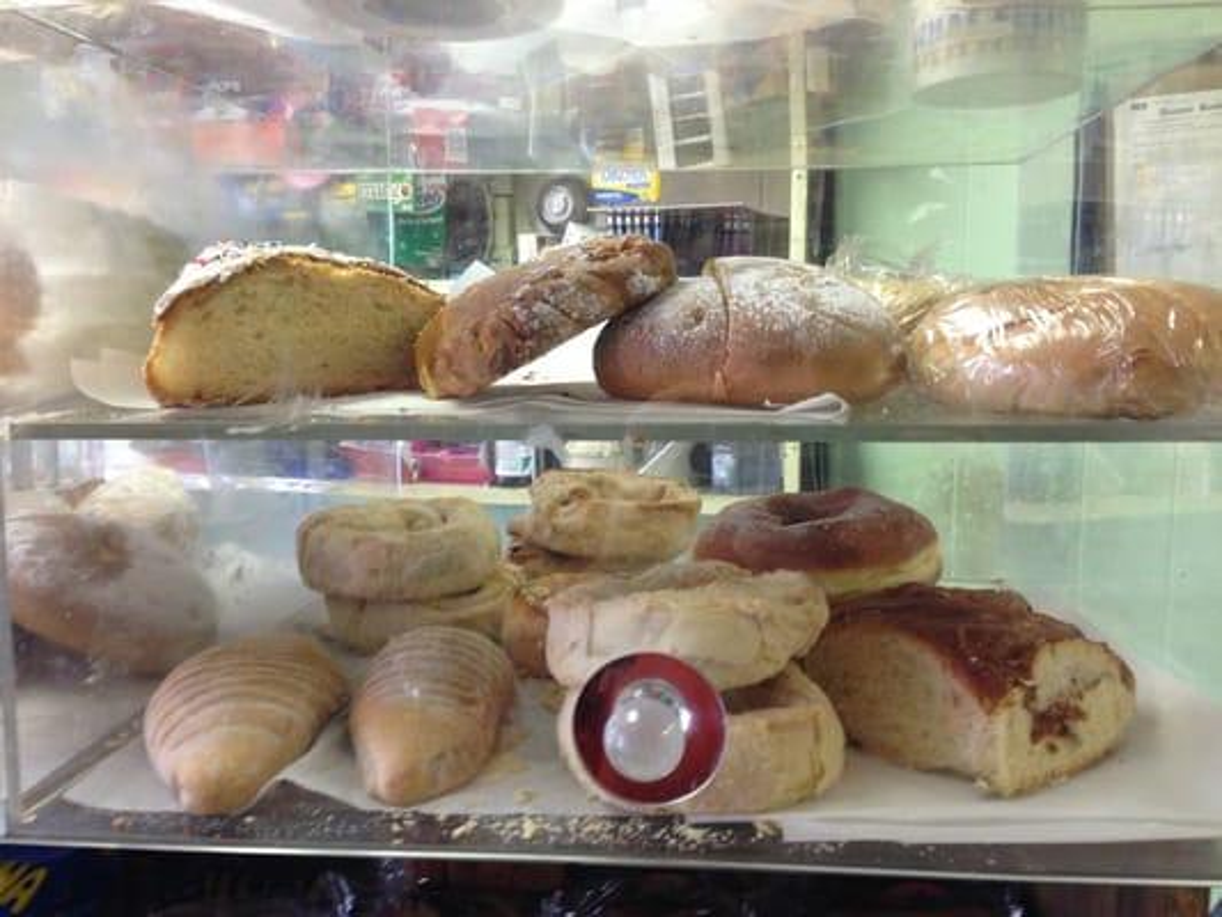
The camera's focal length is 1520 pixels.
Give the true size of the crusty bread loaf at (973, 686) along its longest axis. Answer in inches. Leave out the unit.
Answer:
5.5
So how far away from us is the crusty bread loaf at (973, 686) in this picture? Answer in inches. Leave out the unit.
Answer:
24.9
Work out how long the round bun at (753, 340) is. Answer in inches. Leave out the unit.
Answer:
5.1
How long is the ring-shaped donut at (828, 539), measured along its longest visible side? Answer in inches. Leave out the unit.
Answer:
4.5
